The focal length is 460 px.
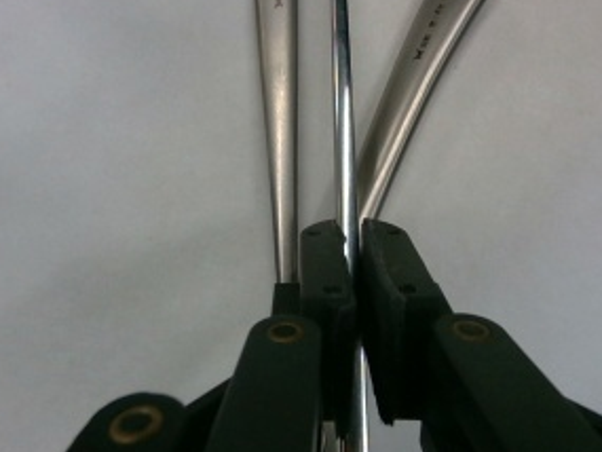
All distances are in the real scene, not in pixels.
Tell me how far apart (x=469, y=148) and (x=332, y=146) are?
4.1 centimetres

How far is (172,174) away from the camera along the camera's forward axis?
0.124 m

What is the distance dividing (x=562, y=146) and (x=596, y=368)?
68 millimetres

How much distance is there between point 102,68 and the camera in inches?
4.88

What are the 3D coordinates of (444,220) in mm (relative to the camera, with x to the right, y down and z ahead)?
(42, -2, 132)

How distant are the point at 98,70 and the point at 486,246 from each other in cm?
11.9

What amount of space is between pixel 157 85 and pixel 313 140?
0.045 metres

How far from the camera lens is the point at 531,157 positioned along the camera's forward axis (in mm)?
136

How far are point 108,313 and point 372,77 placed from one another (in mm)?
97

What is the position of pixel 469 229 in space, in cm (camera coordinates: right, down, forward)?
(4.9, 0.1, 13.2)

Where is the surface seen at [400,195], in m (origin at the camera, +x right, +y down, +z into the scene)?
(0.028, -0.009, 0.131)

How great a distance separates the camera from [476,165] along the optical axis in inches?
5.26

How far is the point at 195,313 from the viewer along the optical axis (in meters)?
0.123

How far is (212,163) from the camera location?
126mm

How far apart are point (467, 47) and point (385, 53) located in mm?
26

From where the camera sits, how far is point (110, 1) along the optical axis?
125 mm

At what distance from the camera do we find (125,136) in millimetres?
124

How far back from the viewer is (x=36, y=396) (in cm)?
11.7
